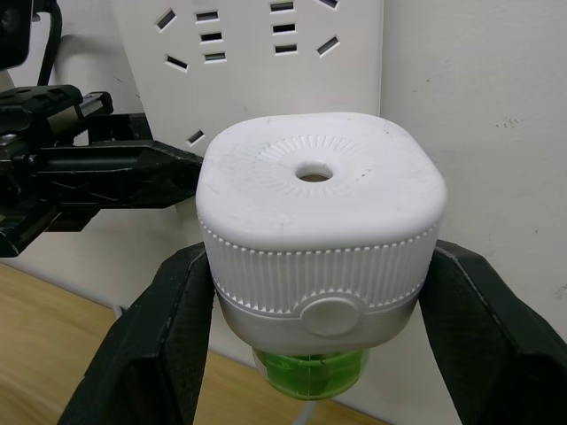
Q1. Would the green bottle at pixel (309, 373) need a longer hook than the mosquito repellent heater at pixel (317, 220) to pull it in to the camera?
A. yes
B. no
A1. A

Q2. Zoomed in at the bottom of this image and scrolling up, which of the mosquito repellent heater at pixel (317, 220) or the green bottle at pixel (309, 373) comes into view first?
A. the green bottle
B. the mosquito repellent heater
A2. A

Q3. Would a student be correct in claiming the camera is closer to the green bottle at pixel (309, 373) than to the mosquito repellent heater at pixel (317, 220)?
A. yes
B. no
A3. B

